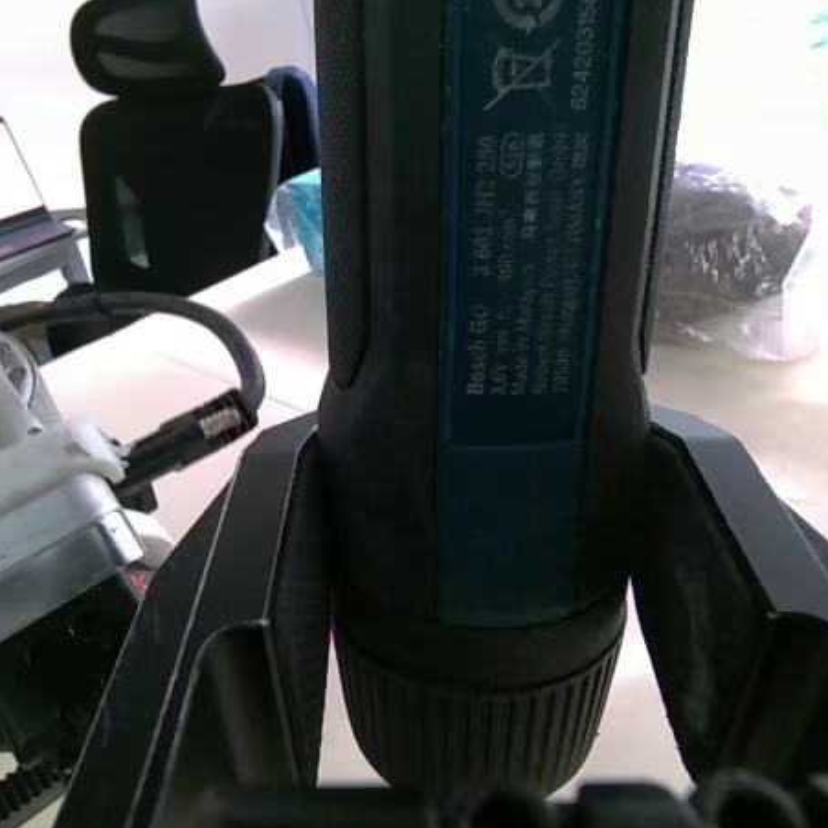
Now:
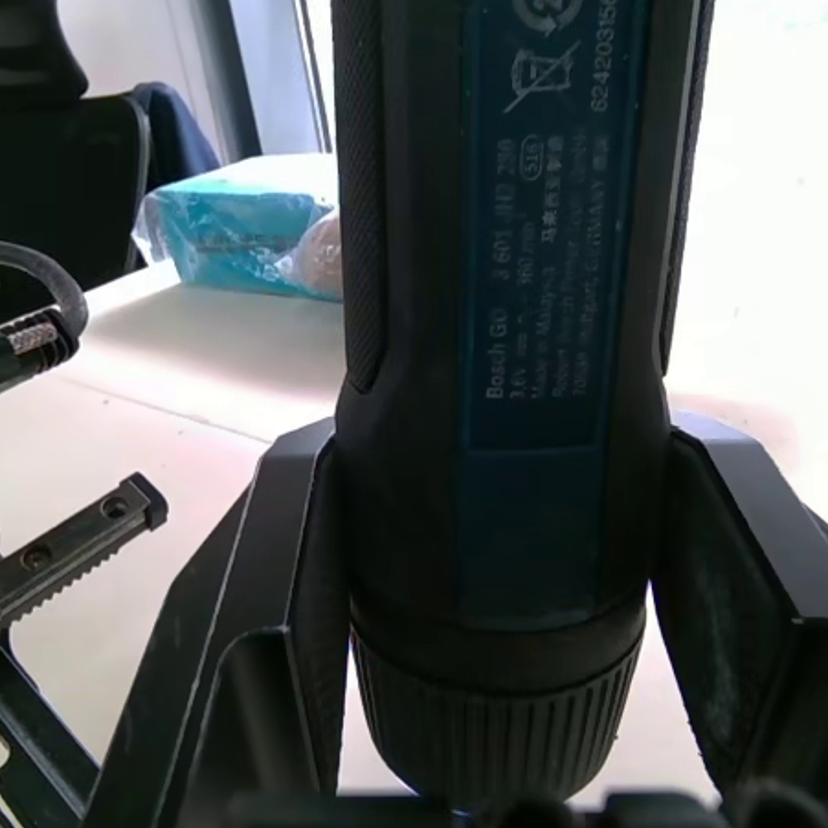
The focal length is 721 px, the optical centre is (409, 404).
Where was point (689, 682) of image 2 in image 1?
on the gripper
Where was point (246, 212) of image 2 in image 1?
hidden
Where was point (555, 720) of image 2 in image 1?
on the gripper
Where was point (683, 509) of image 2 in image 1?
on the gripper
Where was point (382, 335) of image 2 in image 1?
on the gripper
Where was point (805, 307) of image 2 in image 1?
out of view
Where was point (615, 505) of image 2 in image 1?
on the gripper
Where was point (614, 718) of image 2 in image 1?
on the gripper
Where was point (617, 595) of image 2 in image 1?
on the gripper
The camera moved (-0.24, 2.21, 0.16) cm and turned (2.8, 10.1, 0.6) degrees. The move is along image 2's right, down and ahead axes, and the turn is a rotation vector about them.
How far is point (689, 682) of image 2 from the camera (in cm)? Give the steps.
Same point in image 1: it moves with the camera, so can't triangulate
Depth ≈ 7.5 cm
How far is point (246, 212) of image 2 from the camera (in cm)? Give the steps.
Same point in image 1: hidden, so can't triangulate
Depth ≈ 59.6 cm
